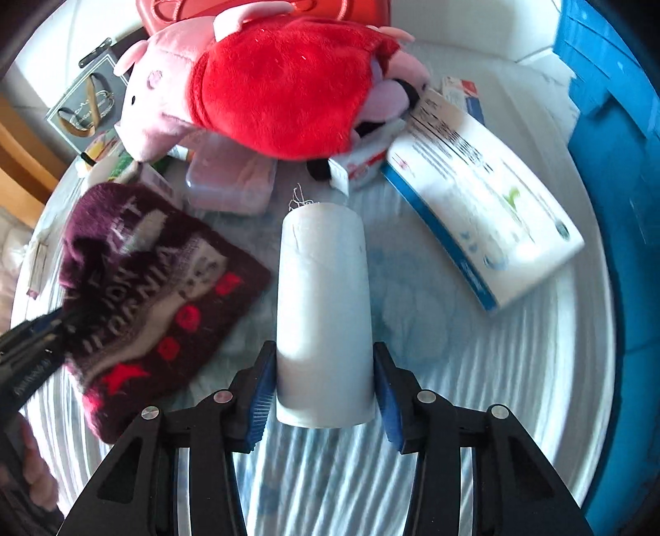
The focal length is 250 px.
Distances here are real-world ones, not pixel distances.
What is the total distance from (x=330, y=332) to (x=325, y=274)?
0.023 meters

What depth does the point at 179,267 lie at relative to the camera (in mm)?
133

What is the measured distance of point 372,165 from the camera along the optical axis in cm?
15.5

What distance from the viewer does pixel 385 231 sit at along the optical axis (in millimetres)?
154

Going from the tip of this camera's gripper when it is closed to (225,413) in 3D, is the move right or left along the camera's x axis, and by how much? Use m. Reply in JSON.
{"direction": "left", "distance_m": 0.031}

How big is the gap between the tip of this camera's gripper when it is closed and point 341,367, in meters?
0.037

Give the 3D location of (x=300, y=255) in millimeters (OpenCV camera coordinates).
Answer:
(-11, -11, 109)

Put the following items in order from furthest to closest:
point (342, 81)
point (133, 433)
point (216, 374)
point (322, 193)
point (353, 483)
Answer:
1. point (322, 193)
2. point (216, 374)
3. point (353, 483)
4. point (342, 81)
5. point (133, 433)

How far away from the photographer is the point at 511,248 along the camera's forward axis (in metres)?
0.102

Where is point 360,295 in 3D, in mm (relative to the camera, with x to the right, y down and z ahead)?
(15, 6, 107)

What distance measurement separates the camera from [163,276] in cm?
12.8

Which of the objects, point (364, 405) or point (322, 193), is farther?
point (322, 193)

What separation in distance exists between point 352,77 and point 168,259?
135 mm

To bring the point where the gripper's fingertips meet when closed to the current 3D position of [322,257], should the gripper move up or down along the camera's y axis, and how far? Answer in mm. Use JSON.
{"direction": "up", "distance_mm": 47}

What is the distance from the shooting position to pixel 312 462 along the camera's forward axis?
0.379 ft

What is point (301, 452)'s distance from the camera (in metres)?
0.119

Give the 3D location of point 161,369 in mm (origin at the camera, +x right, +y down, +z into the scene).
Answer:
(-94, 50, 118)

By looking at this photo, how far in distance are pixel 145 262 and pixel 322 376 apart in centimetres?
12.1

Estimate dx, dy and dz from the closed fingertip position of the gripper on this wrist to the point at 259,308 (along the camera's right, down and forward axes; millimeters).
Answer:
(-41, -20, 21)

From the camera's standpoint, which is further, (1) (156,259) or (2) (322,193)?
(2) (322,193)

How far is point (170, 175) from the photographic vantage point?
21.1cm

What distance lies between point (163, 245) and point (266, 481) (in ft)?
0.508

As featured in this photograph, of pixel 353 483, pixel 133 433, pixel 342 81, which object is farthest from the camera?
pixel 353 483

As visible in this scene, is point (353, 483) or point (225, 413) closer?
point (225, 413)

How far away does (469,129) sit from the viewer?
10.0 centimetres

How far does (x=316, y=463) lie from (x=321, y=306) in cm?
9.2

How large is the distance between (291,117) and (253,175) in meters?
0.075
